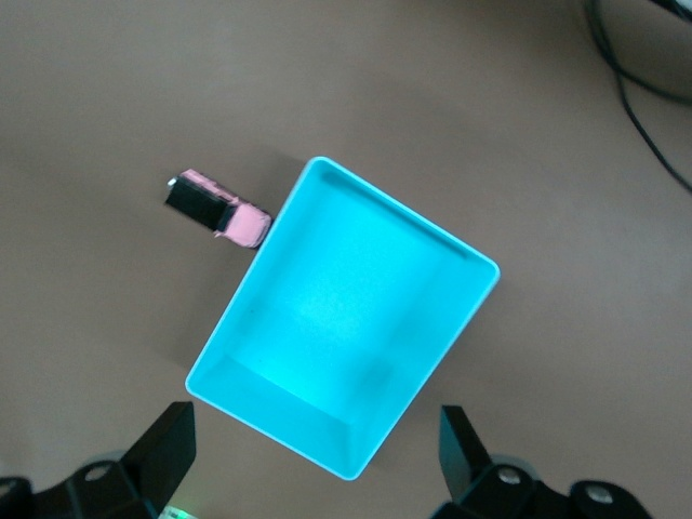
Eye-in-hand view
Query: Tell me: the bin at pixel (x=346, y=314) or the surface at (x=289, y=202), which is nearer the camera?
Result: The surface at (x=289, y=202)
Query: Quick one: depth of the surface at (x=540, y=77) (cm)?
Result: About 48.2cm
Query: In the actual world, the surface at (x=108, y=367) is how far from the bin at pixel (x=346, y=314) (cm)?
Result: About 33.6cm
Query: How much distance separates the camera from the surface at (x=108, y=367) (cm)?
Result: About 56.8cm
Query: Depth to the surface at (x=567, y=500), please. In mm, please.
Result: About 101mm
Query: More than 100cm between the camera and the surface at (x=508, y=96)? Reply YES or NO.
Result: NO
